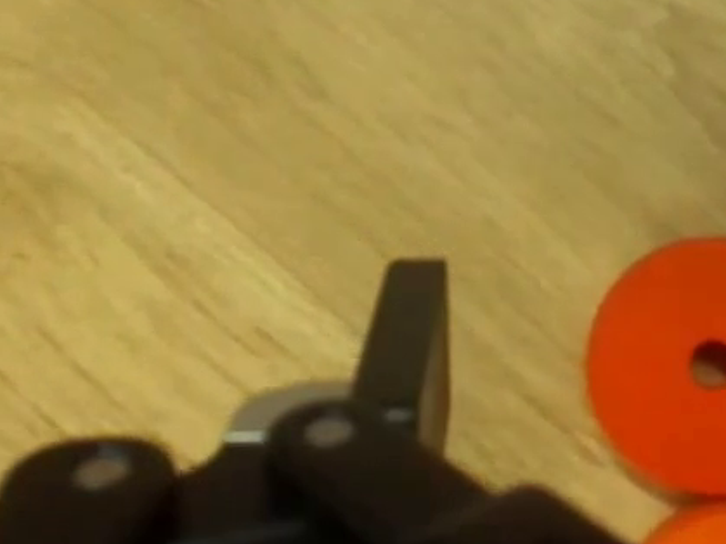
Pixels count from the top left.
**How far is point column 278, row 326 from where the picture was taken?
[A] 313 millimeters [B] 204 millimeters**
[B] 204 millimeters

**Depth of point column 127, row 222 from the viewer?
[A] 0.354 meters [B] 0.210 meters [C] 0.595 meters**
[B] 0.210 meters

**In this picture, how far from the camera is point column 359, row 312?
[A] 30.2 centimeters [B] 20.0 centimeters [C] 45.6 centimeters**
[B] 20.0 centimeters

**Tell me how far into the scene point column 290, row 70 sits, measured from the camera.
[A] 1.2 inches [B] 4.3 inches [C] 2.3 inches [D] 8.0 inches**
[D] 8.0 inches

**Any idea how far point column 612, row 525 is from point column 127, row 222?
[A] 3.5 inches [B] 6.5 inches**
[A] 3.5 inches

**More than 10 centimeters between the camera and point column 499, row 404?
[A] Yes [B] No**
[A] Yes

